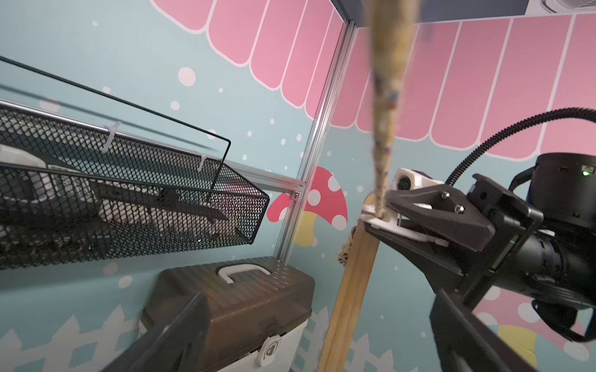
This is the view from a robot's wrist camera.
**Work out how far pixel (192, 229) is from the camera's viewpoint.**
33.5 cm.

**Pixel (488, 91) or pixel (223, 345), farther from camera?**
Pixel (488, 91) lies farther out.

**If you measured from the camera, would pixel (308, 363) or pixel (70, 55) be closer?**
Pixel (70, 55) is nearer.

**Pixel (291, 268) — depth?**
Roughly 65.9 cm.

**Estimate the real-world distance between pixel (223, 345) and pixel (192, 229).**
About 20.8 cm.

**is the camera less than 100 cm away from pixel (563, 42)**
yes

